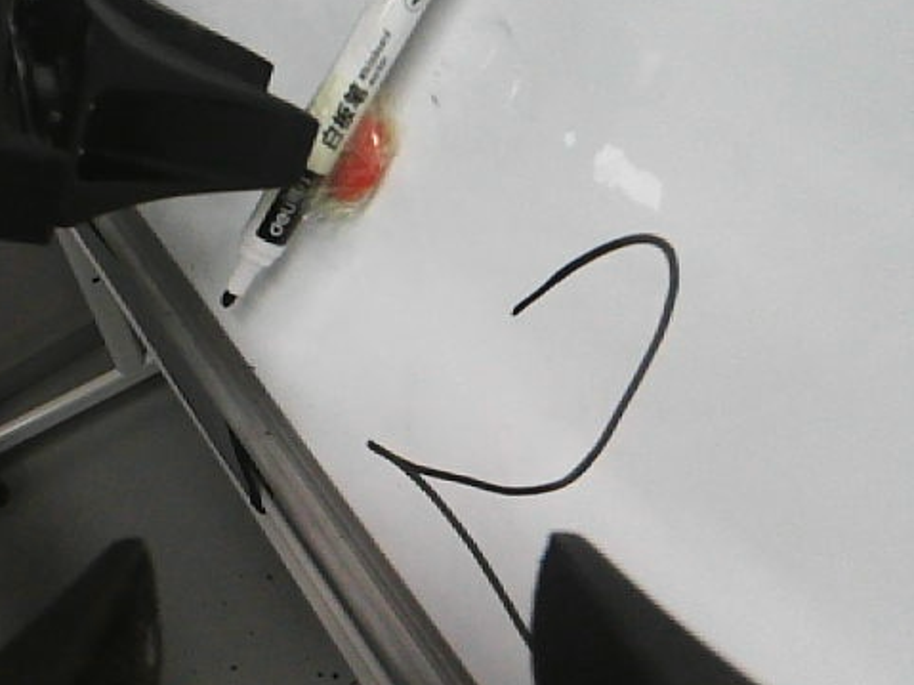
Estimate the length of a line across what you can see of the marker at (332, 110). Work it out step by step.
Real size ≈ 1.5 cm
Endpoints: (314, 100), (356, 124)
Size in the image = sqrt((356 - 314)^2 + (124 - 100)^2) = 48 px
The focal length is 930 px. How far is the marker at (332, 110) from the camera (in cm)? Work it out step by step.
Distance from the camera = focal length * real size / size in the image = 930 * 1.5 / 48 = 29.1 cm
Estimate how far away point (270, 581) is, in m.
1.24
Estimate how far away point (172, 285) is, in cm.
36.7
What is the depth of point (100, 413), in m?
1.41
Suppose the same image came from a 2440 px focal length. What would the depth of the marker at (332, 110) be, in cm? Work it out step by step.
Distance from the camera = focal length * real size / size in the image = 2440 * 1.5 / 48 = 76.2 cm
